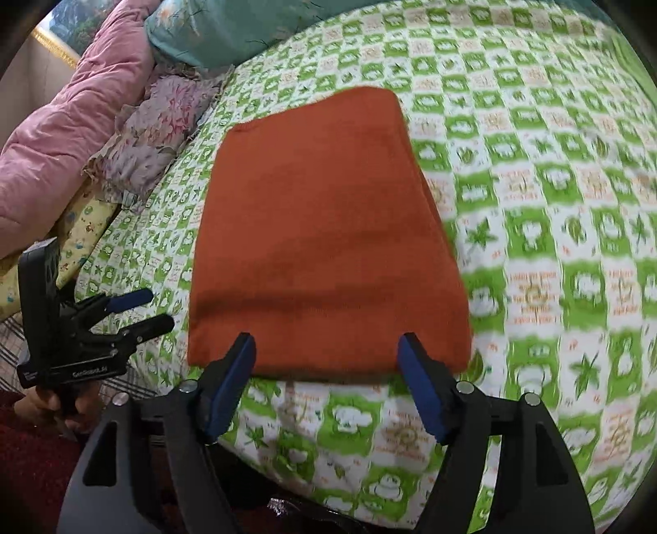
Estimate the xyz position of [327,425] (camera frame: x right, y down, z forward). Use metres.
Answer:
(0.000, 0.108, 0.158)

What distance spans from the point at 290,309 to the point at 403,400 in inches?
3.94

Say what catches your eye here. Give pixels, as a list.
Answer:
- teal quilt (230, 33)

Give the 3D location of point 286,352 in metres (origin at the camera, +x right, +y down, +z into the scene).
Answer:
(-0.027, 0.053, 0.163)

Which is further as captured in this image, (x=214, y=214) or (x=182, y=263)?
(x=182, y=263)

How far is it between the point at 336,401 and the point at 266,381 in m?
0.059

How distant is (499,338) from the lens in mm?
126

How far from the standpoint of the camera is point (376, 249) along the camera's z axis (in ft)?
0.525

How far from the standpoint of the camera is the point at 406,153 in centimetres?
18.2

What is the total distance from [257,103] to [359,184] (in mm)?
346

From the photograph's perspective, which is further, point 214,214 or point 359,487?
point 214,214

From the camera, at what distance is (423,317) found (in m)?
0.135

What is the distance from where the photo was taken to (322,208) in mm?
195

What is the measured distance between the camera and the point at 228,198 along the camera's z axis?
0.227 metres

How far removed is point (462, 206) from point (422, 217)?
0.058 metres

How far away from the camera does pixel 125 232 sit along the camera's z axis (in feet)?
1.497

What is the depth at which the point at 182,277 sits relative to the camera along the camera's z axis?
301 millimetres
